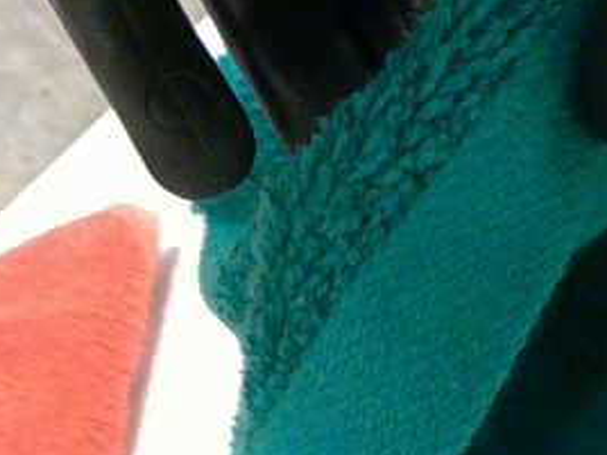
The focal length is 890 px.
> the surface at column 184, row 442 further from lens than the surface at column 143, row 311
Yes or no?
No
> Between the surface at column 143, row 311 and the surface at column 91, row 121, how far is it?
About 389 millimetres
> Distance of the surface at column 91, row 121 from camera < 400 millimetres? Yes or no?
No
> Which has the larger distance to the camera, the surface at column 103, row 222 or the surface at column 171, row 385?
The surface at column 103, row 222
